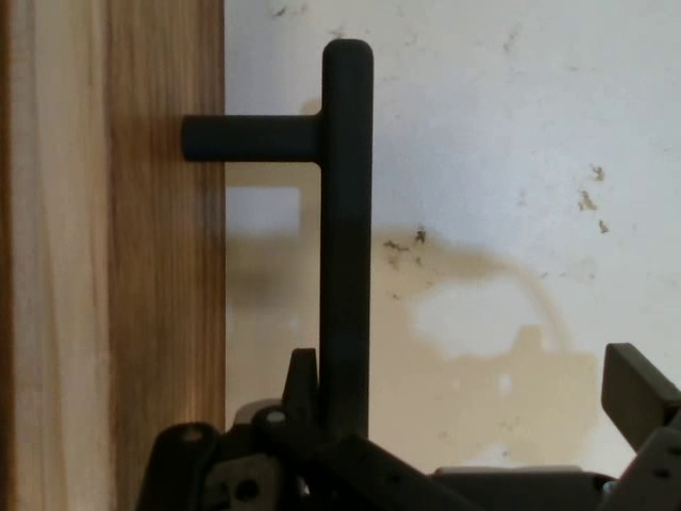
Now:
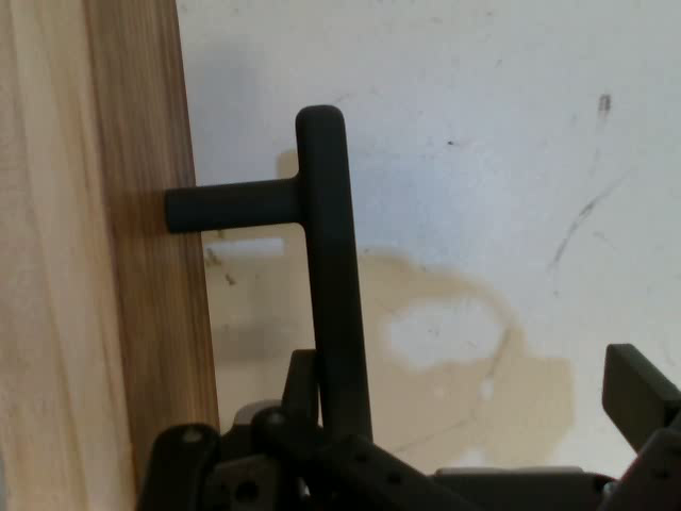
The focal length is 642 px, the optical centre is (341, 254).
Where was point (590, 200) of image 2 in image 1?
out of view
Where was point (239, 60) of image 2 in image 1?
out of view
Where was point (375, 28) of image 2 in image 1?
out of view
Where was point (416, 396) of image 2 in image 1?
out of view
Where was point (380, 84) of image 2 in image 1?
out of view
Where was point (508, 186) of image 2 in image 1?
out of view
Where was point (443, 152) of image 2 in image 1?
out of view
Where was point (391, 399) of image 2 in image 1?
out of view
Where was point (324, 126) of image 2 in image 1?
moved
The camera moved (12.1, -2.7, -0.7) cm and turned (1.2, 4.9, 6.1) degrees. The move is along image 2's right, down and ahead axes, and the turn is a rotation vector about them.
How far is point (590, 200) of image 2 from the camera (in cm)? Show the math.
In image 1: out of view, so can't triangulate
Estimated depth ≈ 26.0 cm
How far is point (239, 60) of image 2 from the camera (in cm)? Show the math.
In image 1: out of view, so can't triangulate
Estimated depth ≈ 25.7 cm
